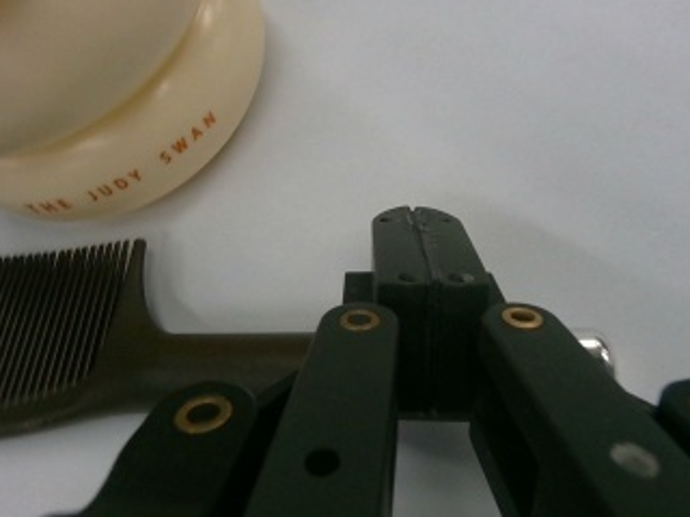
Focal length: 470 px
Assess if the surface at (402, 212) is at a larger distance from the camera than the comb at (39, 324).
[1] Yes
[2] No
[2] No
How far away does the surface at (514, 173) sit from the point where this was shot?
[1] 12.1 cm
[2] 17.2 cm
[1] 12.1 cm
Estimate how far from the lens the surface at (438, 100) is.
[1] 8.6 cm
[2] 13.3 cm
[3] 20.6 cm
[2] 13.3 cm
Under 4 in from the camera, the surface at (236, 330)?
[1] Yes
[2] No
[2] No
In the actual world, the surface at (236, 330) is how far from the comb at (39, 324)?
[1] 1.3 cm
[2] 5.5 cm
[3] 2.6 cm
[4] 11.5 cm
[2] 5.5 cm
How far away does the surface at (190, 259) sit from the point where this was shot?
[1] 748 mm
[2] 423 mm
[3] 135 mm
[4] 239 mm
[3] 135 mm
